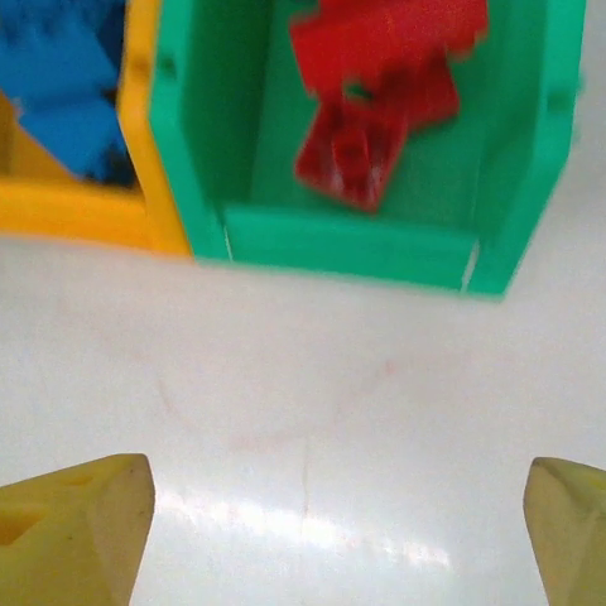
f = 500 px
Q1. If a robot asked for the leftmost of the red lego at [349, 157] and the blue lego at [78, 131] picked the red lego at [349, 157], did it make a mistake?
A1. Yes

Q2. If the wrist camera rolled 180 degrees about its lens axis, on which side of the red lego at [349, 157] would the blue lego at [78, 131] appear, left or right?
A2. Right

